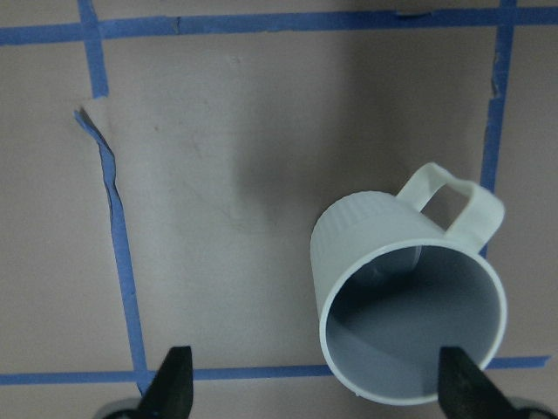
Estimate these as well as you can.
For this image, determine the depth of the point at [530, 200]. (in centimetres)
26.4 cm
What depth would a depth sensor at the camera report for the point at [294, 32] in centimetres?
23.1 cm
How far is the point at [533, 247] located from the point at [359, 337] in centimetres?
14.3 cm
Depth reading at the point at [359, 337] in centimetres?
22.6 cm
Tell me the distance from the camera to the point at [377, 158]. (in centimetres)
25.3 cm
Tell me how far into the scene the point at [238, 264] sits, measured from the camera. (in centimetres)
27.4 cm
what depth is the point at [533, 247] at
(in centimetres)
27.4 cm
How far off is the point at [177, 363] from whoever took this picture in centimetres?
13.0 cm
